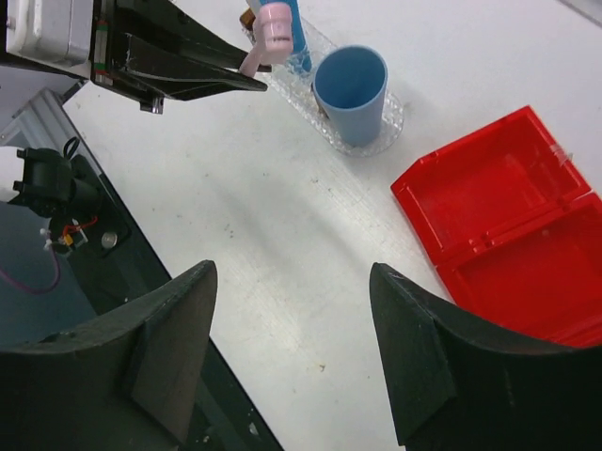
viewer distance to the spot at (x=355, y=104): 54cm
farther item, the spot at (x=533, y=83) vs the spot at (x=277, y=96): the spot at (x=277, y=96)
estimated depth of the spot at (x=543, y=116): 50cm
the spot at (x=255, y=368) depth (from camera): 51cm
direct distance the spot at (x=145, y=265)–the spot at (x=533, y=83): 63cm
